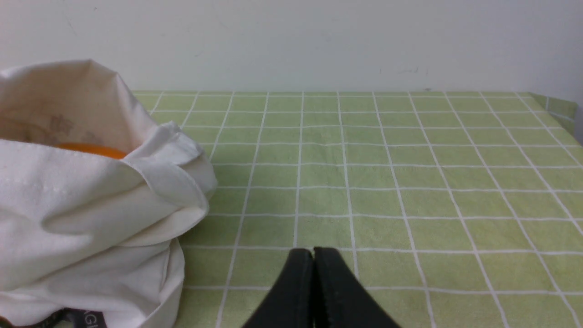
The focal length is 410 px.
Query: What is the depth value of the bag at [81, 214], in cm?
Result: It's about 22.8 cm away.
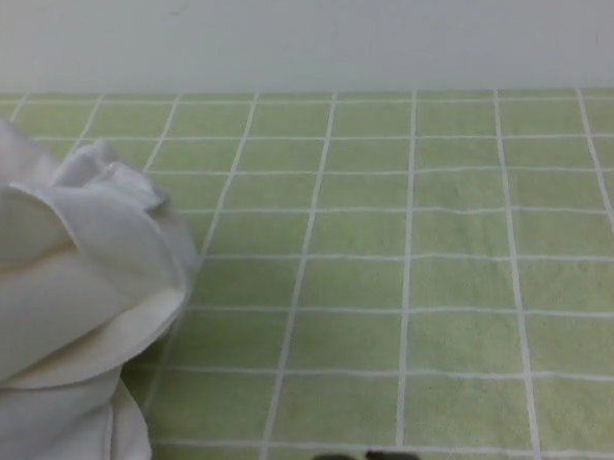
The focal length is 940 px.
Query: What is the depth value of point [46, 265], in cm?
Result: It's about 25.7 cm away.
